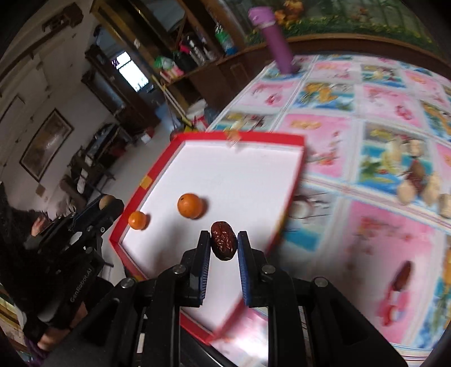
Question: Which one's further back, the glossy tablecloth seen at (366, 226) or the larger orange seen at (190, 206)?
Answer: larger orange

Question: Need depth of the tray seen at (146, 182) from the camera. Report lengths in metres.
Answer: 0.31

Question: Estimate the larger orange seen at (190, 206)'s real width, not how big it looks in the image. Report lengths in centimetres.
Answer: 3

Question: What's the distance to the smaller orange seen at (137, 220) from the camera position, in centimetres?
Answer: 26

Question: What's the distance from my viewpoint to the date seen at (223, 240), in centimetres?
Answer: 11

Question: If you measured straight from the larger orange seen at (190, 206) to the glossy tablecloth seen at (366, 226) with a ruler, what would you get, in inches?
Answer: 8

